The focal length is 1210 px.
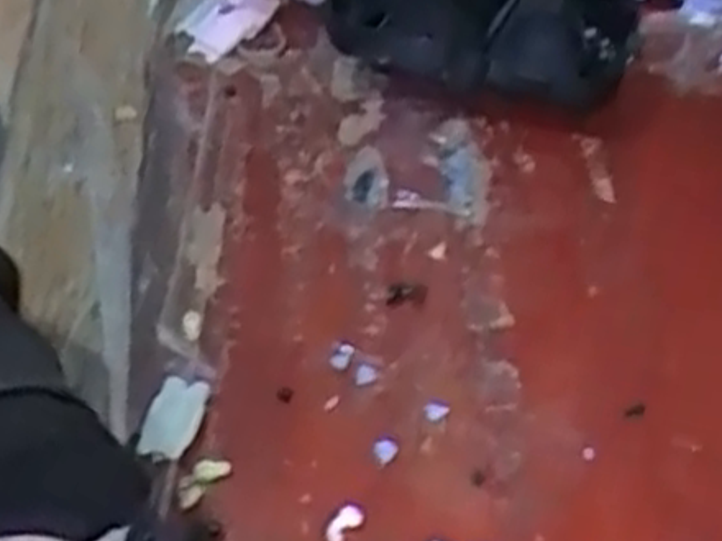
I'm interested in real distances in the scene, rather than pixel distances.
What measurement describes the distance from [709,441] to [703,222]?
0.269 ft

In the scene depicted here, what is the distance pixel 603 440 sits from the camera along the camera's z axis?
34.7cm

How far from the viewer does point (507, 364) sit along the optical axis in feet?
1.180

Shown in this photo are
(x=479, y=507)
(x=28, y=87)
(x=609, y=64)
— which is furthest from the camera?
(x=609, y=64)

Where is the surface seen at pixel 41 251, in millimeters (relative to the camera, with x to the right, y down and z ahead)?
(-95, -6, 368)

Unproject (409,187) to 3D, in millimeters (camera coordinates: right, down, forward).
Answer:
(16, -28, 410)

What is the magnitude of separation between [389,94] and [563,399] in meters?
0.145

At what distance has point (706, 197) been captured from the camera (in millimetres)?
406

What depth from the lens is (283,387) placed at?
1.165 ft

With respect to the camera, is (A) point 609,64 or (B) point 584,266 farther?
(A) point 609,64

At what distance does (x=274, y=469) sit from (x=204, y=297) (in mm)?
64

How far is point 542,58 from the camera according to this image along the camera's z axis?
0.454 meters

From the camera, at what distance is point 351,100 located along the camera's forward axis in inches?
17.28

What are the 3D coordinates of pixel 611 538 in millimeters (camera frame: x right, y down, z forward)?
(67, 72, 326)

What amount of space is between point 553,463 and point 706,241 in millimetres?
98

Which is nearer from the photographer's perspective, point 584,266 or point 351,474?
point 351,474

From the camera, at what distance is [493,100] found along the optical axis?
436mm

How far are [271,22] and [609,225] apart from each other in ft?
0.518

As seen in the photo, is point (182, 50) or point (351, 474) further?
point (182, 50)

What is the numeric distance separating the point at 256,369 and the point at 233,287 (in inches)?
1.28

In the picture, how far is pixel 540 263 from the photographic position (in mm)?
388

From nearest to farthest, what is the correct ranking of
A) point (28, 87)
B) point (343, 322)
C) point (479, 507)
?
point (479, 507) → point (343, 322) → point (28, 87)

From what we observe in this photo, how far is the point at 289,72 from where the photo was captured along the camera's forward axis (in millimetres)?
448
